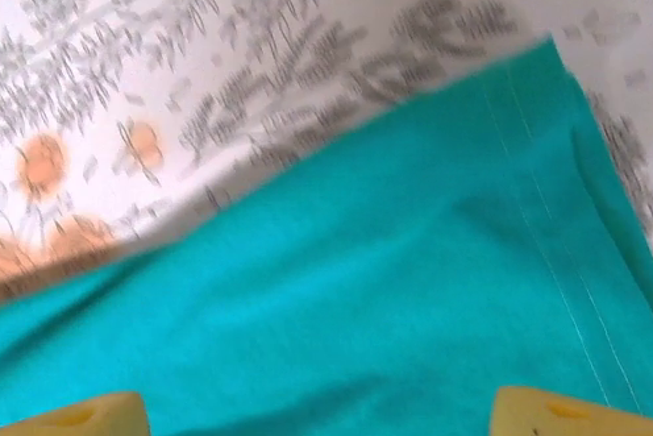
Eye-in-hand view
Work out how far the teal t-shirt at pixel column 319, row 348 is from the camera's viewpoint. Around 15.8 cm
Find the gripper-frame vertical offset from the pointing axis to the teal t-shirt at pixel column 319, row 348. 3.2 cm down
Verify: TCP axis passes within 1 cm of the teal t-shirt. No
